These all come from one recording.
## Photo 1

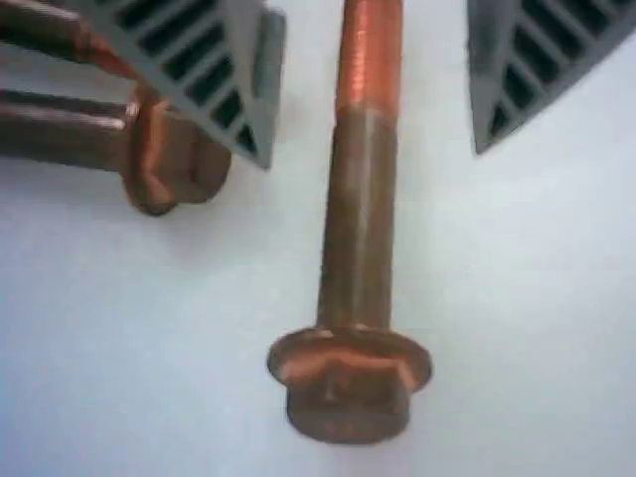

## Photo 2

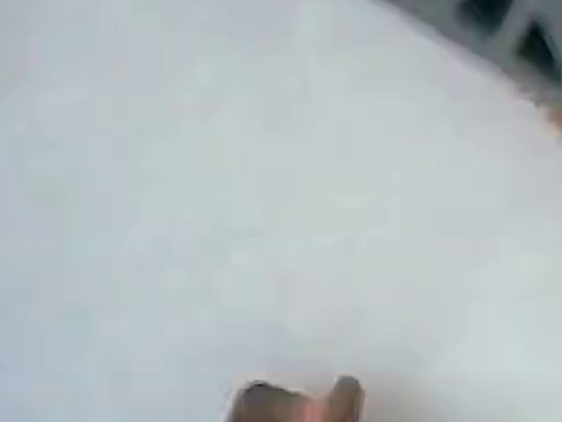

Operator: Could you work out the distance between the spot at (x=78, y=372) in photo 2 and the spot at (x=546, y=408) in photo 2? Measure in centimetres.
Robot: 8.4 centimeters
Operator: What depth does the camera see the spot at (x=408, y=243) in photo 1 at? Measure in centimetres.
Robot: 16.4 centimeters
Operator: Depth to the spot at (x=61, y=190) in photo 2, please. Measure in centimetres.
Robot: 18.6 centimeters
